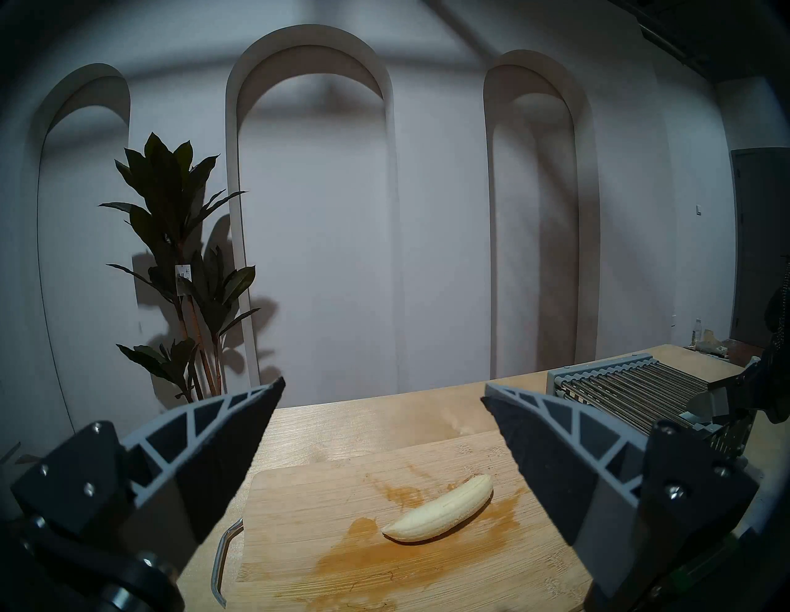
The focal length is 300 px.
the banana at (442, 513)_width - 30 mm
